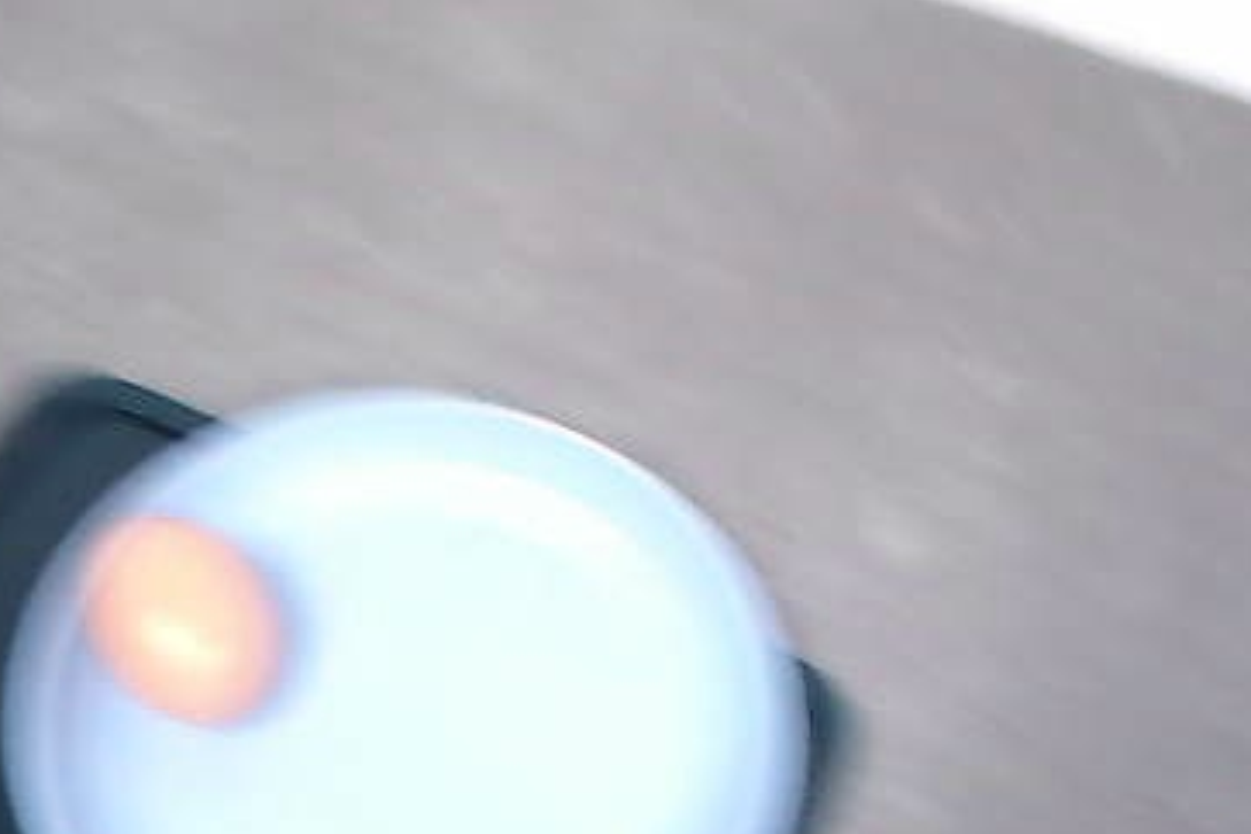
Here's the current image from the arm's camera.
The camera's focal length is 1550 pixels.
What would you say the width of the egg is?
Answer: Approximately 48mm.
